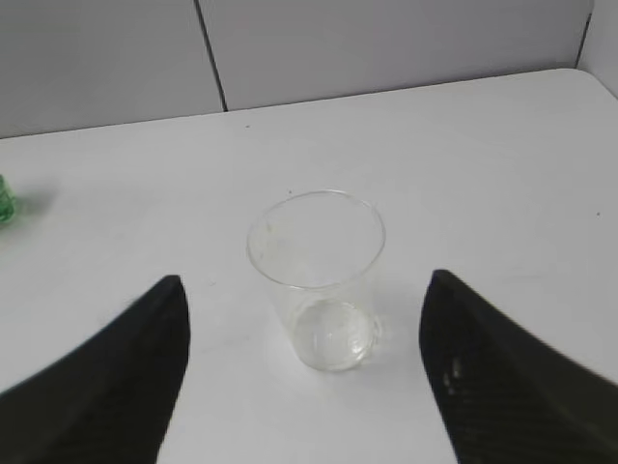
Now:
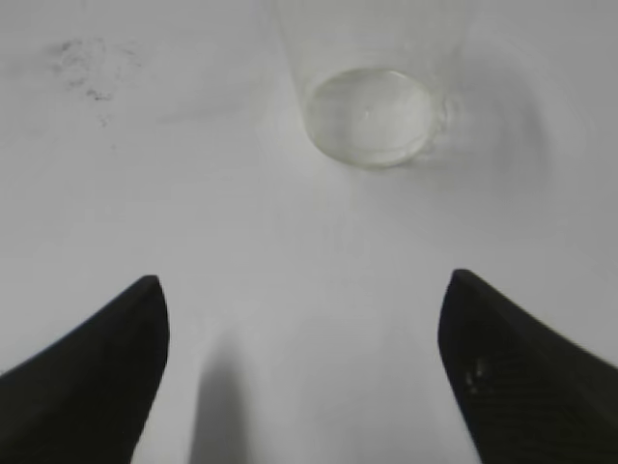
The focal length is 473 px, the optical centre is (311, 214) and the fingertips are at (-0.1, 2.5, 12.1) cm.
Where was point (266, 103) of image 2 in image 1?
[266, 332]
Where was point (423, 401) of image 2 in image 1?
out of view
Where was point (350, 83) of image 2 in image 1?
[317, 313]
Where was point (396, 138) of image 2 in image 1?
[349, 350]
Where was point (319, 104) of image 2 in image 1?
[300, 330]
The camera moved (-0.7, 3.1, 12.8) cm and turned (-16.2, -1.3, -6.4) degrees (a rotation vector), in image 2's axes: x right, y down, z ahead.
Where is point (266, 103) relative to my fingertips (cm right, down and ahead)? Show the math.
Same point in image 1: (266, 332)
Lens distortion: small
Without the rotation = (266, 332) rotated by (16.2, 1.3, 6.4) degrees = (273, 191)
Shift in y = 191 - 103 = 88 px
Pixels from centre = 191 - 214 = -23 px
Depth = (focal length * move down - pixels from centre * move ahead) / shift = (473 * 3.1 - (-23) * 12.8) / 88 = (1466.3 - (-294.4)) / 88 = 1760.7 / 88 = 20.0 cm
Right of the camera = (x - centre x) * depth / focal length = (266 - 311) * 20.0 / 473 = -1.9 cm
Down from the camera = (y - centre y) * depth / focal length = (103 - 214) * 20.0 / 473 = -4.7 cm
Offset = (right, down, depth) - fingertips = (-1.9, -4.7, 20.0) - (-0.1, 2.5, 12.1) = (-1.8, -7.2, 7.9) cm
Between the fingers? no
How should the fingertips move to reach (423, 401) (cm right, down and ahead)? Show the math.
Same point in image 1: out of view, so can't triangulate
Depth by eye: about 12.9 cm
Right of the camera = (x - centre x) * depth / focal length = (423 - 311) * 12.9 / 473 = 3.1 cm
Down from the camera = (y - centre y) * depth / focal length = (401 - 214) * 12.9 / 473 = 5.1 cm
Offset = (right, down, depth) - fingertips = (3.1, 5.1, 12.9) - (-0.1, 2.5, 12.1) = (3.2, 2.6, 0.8) cm
Between the fingers? no
